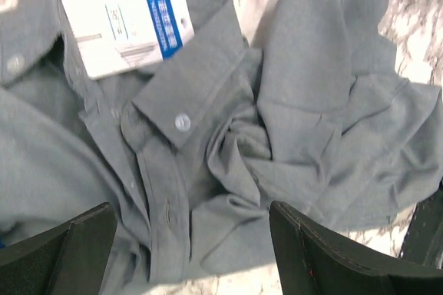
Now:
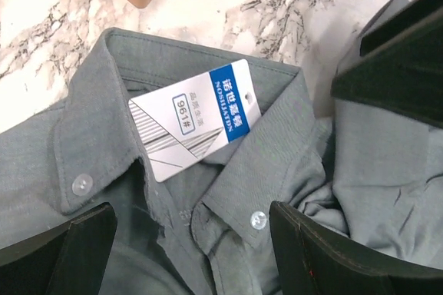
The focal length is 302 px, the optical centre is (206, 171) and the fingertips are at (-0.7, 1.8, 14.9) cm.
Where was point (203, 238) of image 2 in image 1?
[132, 136]
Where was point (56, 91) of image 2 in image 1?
[8, 6]
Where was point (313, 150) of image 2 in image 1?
[241, 72]
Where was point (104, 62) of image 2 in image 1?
out of view
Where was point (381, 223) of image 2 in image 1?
[303, 143]
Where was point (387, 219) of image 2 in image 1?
[308, 139]
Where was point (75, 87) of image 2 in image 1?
out of view
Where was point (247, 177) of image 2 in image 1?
[176, 86]
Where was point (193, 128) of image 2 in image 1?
[126, 37]
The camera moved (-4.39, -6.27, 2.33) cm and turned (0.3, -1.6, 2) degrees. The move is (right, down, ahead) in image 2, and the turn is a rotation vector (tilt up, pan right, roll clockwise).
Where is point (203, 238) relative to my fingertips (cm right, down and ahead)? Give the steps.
Match in image 1: (132, 136)
Lens distortion: small
Corrected for the turn = (132, 136) rotated by (-0.3, 1.6, -2) degrees = (140, 140)
Parallax in y = 140 - 238 = -98 px
Pixels from centre = 140 - 171 = -31 px
Depth = (focal length * move down - pixels from centre * move ahead) / parallax = (302 * (-6.27) - (-31) * 2.33) / (-98) = (-1893.54 - (-72.23)) / (-98) = -1821.31 / (-98) = 18.6 cm
Right of the camera = (x - centre x) * depth / focal length = (203 - 206) * 18.6 / 302 = -0.2 cm
Down from the camera = (y - centre y) * depth / focal length = (238 - 171) * 18.6 / 302 = 4.1 cm
From the fingertips = (right, down, depth) - fingertips = (-0.2, 4.1, 18.6) - (-0.7, 1.8, 14.9) = (0.5, 2.3, 3.7) cm
Would closing now pinch that exact spot? no
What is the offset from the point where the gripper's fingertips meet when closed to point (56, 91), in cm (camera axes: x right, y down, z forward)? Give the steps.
Match in image 1: (8, 6)
Lens distortion: small
Corrected for the turn = (8, 6) rotated by (-0.3, 1.6, -2) degrees = (15, 18)
Parallax in y = 18 - 91 = -73 px
Pixels from centre = 18 - 171 = -153 px
Depth = (focal length * move down - pixels from centre * move ahead) / parallax = (302 * (-6.27) - (-153) * 2.33) / (-73) = (-1893.54 - (-356.49)) / (-73) = -1537.05 / (-73) = 21.1 cm
Right of the camera = (x - centre x) * depth / focal length = (56 - 206) * 21.1 / 302 = -10.5 cm
Down from the camera = (y - centre y) * depth / focal length = (91 - 171) * 21.1 / 302 = -5.6 cm
From the fingertips = (right, down, depth) - fingertips = (-10.5, -5.6, 21.1) - (-0.7, 1.8, 14.9) = (-9.8, -7.4, 6.2) cm
Would closing now pinch that exact spot? no
